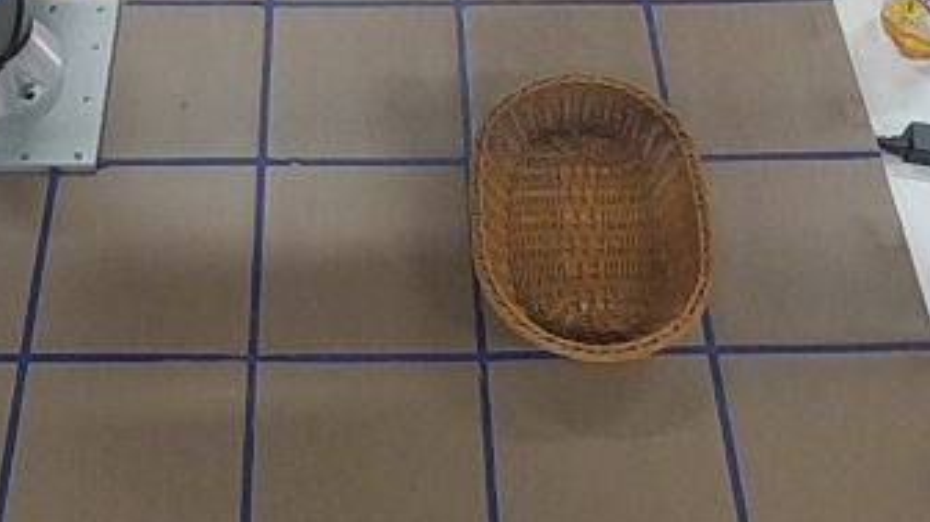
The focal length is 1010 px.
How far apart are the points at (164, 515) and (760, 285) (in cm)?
66.8
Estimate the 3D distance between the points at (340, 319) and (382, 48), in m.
0.37
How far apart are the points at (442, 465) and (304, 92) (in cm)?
48.0
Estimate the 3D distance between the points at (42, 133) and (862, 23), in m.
1.08
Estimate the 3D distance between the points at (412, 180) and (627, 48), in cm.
33.4
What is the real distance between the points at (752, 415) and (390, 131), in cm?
50.2
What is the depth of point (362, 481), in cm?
100.0
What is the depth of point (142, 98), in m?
1.23
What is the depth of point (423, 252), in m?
1.12
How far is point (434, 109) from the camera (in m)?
1.22
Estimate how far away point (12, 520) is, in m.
0.98
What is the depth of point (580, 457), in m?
1.01
